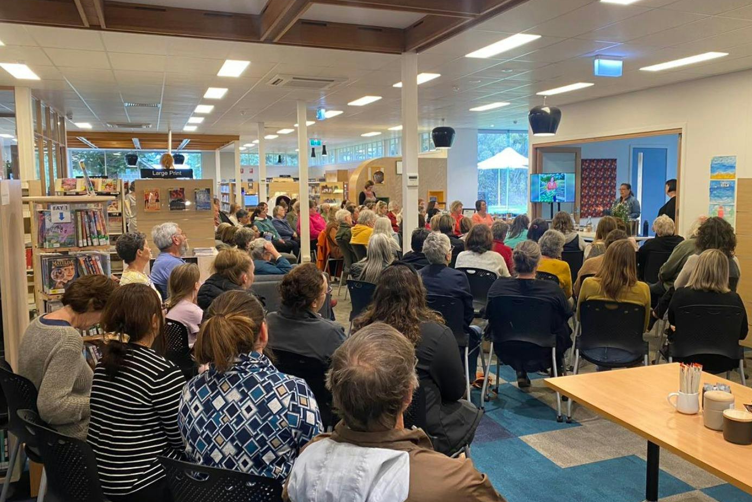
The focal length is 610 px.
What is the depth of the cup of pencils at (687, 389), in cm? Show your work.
Endpoints: (686, 364), (683, 414)
Actual span: about 19.0 cm
Span in the image = sqrt((686 - 683)^2 + (414 - 364)^2) = 50 px
Distance from the camera = focal length * actual span / span in the image = 610 * 19.0 / 50 = 231.8 cm
